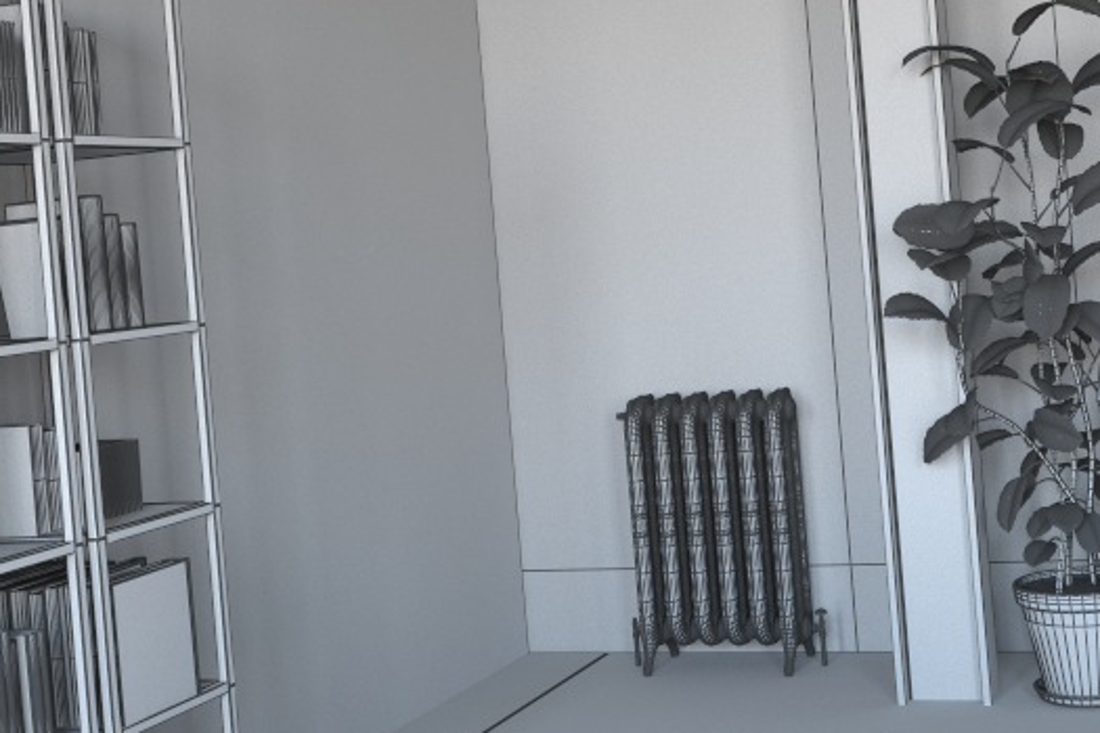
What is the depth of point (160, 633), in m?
4.102
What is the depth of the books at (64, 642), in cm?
417.0
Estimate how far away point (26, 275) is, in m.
4.067
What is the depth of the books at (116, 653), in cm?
413.4
